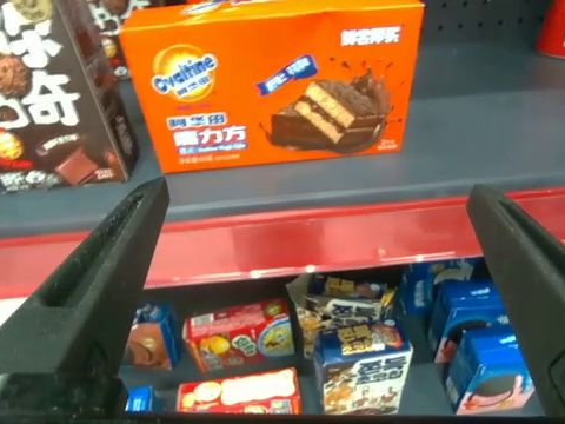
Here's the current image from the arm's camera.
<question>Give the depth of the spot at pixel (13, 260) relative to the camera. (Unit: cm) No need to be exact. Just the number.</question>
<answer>24</answer>
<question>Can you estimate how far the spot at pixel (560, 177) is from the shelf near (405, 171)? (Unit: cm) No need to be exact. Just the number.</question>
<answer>10</answer>
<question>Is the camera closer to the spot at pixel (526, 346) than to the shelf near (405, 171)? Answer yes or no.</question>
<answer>Yes</answer>
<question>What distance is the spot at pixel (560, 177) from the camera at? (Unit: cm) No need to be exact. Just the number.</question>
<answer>25</answer>
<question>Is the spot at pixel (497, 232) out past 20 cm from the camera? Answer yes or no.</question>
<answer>No</answer>
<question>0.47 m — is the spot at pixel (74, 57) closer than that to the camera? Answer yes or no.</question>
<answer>Yes</answer>
